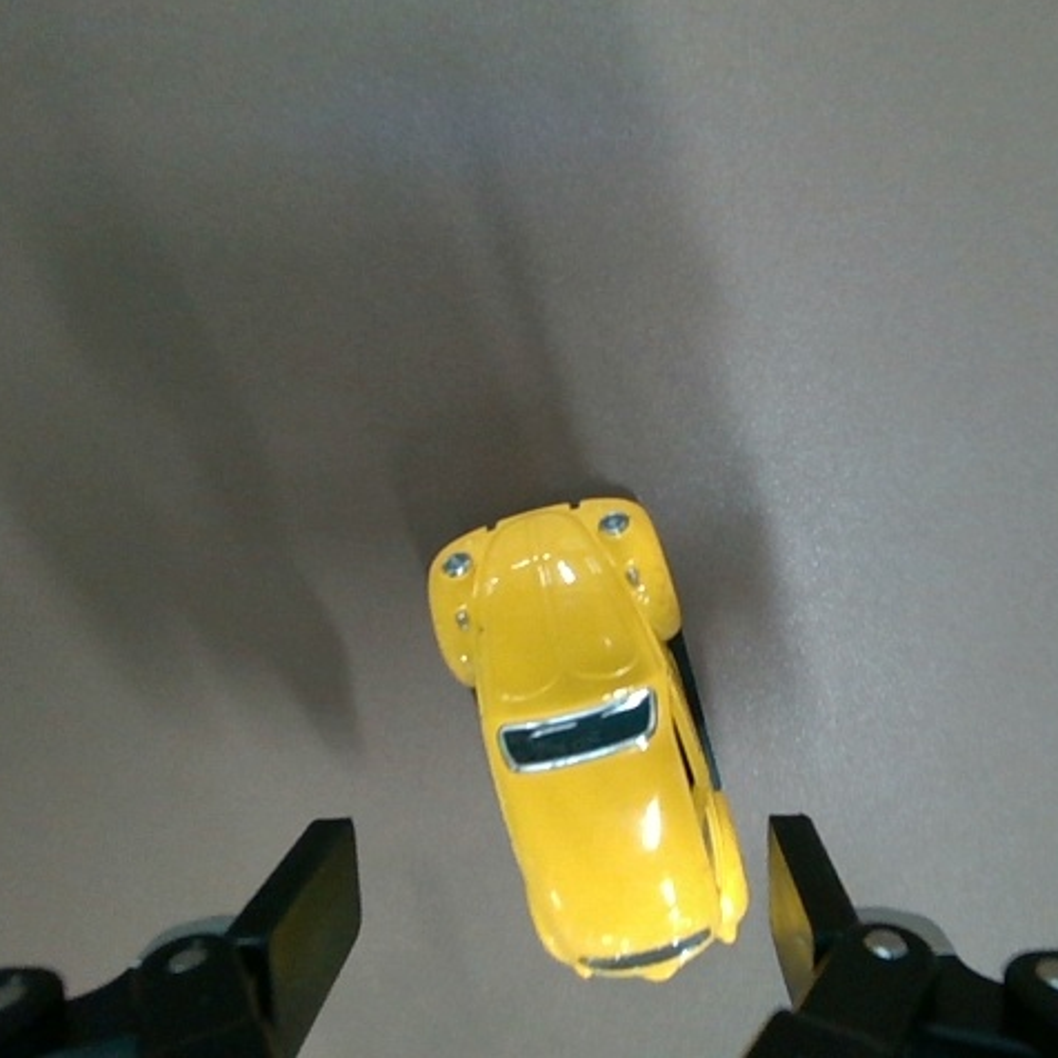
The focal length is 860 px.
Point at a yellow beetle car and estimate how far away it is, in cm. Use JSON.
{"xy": [554, 603], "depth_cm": 14.2}
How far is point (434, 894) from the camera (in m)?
0.19
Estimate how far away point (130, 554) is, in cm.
17.4
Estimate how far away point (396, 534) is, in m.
0.17
